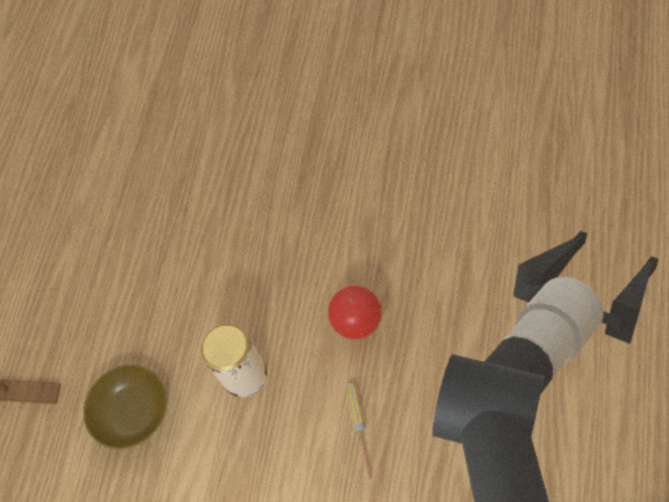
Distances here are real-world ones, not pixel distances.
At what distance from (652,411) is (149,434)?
678 millimetres

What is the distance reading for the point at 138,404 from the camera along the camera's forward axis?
1.306m

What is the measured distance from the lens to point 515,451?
72.1cm

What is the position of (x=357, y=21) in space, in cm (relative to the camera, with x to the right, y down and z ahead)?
(4.0, -39.5, 157.0)

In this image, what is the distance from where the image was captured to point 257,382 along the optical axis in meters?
1.267

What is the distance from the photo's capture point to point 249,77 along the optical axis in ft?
5.080

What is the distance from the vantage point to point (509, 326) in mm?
1286

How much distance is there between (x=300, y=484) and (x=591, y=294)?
20.84 inches

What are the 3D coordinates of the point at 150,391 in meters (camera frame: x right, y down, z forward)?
(-0.265, 0.203, 1.309)

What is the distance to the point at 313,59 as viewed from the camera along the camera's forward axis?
5.074ft

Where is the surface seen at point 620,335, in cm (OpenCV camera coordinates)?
(27.9, 8.3, 89.6)

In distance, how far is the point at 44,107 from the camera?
158.2cm

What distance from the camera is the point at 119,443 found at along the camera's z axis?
49.88 inches

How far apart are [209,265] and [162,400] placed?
8.86 inches

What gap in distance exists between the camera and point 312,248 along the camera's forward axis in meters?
1.385
